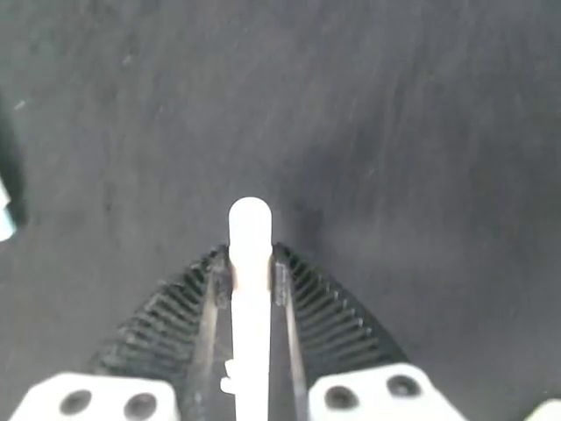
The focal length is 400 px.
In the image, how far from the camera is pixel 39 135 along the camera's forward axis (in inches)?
5.39

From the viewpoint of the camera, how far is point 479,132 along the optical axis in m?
0.129

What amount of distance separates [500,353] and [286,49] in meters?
0.152

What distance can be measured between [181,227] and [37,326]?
0.087 metres

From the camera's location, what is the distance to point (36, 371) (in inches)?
7.43

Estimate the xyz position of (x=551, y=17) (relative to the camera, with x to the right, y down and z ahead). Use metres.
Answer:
(0.079, -0.054, 0.113)

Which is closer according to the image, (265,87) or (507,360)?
(265,87)

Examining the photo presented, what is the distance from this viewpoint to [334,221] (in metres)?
0.145

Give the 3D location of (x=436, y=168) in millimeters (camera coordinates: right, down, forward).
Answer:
(55, -13, 135)

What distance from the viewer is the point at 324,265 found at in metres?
0.154

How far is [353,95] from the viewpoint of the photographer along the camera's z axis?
0.126 metres

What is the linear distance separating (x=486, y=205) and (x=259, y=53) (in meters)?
0.094

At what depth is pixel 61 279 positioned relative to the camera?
164mm

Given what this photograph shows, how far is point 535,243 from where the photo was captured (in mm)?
146

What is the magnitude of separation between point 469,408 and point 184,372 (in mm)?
162

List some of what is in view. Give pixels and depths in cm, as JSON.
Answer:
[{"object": "white stick", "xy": [250, 297], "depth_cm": 12.9}]

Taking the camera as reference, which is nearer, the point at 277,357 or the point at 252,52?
the point at 252,52
